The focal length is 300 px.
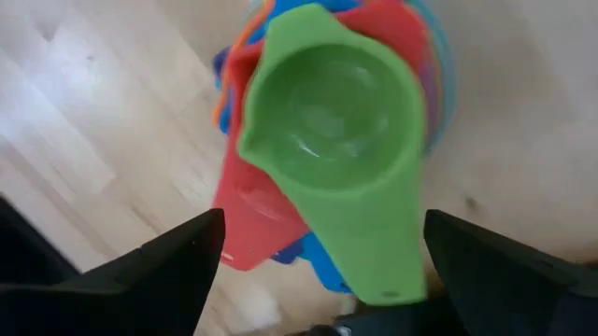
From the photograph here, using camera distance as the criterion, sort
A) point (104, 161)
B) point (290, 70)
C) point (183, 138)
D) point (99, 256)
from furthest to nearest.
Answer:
point (99, 256)
point (104, 161)
point (183, 138)
point (290, 70)

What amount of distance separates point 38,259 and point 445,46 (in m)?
0.449

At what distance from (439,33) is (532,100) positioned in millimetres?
53

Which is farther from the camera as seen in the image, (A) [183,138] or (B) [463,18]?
(A) [183,138]

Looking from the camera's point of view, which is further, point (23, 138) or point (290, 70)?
point (23, 138)

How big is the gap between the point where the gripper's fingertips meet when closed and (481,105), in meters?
0.100

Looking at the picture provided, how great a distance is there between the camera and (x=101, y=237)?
0.284 metres

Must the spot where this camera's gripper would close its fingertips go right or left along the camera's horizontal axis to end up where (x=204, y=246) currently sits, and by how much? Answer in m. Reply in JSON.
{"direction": "left", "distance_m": 0.037}

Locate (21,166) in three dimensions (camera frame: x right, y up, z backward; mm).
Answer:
(-264, 1, -287)

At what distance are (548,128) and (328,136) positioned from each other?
0.415 ft

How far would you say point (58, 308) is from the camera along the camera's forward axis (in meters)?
0.039

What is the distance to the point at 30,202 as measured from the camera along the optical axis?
1.016 ft

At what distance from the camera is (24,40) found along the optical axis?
0.219 metres

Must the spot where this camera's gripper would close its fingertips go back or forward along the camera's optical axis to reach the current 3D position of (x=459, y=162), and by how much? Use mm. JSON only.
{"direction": "forward", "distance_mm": 53}

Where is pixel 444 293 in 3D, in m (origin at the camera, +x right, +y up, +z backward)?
(0.089, -0.077, -0.183)

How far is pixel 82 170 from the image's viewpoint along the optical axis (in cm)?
25.4

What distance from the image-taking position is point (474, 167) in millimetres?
161

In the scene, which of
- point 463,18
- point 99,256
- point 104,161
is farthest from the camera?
point 99,256

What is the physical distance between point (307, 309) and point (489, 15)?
8.80 inches

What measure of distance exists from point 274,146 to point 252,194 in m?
0.020

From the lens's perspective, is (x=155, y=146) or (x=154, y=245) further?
(x=155, y=146)

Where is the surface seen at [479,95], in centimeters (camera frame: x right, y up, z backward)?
(8.8, 3.5, -14.5)

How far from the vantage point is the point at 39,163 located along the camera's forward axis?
273mm

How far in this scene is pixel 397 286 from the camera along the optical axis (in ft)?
0.291

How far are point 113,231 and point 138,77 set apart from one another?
0.504 ft

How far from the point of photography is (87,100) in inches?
8.77

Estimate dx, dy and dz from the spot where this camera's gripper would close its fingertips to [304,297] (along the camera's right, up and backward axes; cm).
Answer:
(-0.5, -8.3, -12.8)
